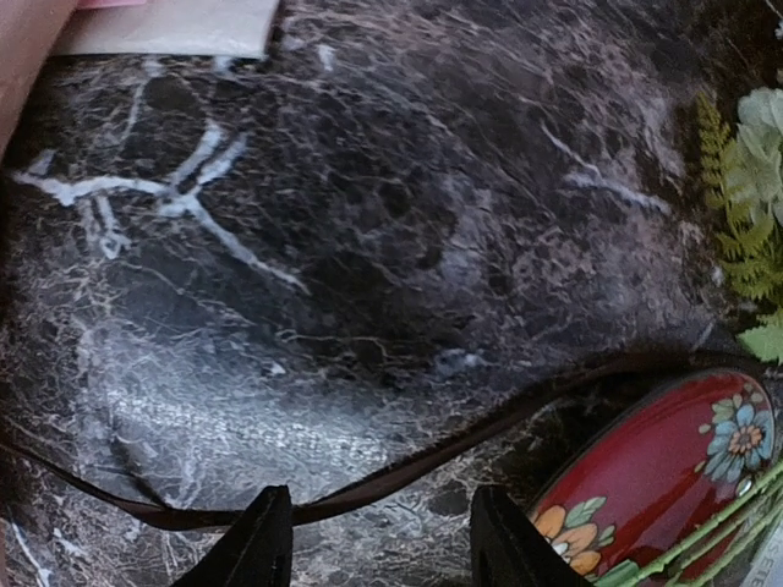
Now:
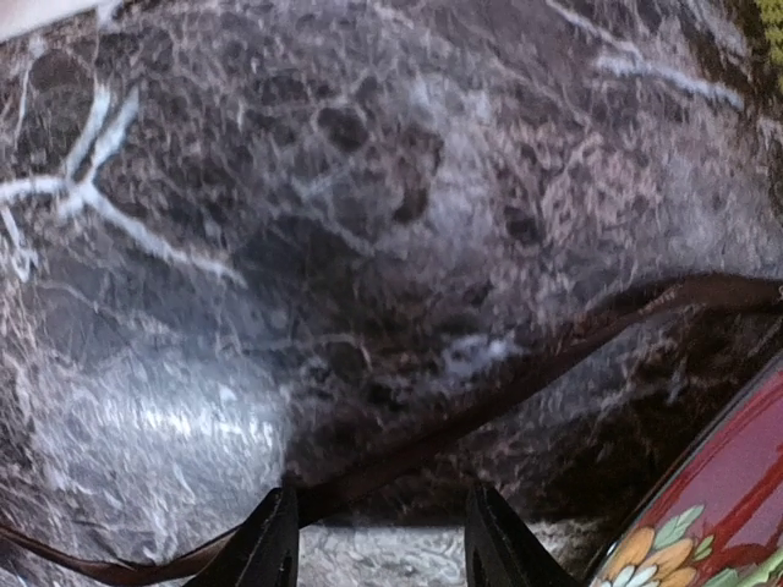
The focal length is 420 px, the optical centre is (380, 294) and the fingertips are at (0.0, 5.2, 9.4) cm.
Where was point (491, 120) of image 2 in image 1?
[490, 209]
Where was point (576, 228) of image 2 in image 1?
[533, 286]
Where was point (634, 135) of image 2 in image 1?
[583, 229]
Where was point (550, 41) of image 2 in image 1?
[539, 158]
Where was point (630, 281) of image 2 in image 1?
[565, 326]
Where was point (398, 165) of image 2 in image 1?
[426, 230]
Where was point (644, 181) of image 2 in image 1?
[584, 260]
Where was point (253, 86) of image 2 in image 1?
[338, 155]
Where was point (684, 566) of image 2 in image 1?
[590, 549]
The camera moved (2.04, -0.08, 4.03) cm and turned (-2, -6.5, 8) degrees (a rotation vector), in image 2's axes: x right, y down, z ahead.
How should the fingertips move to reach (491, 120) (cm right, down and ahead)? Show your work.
Same point in image 1: (490, 209)
Lens distortion: too large to triangulate
Depth ≈ 7.6 cm
Right of the camera ≈ 2.2 cm
Down from the camera ≈ -3.4 cm
From the fingertips = (right, down, depth) - fingertips = (2.2, -3.4, 7.6) - (0.0, 5.2, 9.4) = (2.2, -8.6, -1.8) cm
Would the fingertips close on that exact spot? no
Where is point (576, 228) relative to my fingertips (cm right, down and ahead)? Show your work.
Same point in image 1: (533, 286)
Lens distortion: too large to triangulate
Depth ≈ 8.0 cm
Right of the camera ≈ 4.1 cm
Down from the camera ≈ -1.4 cm
From the fingertips = (right, down, depth) - fingertips = (4.1, -1.4, 8.0) - (0.0, 5.2, 9.4) = (4.1, -6.6, -1.4) cm
Would the fingertips close on that exact spot? no
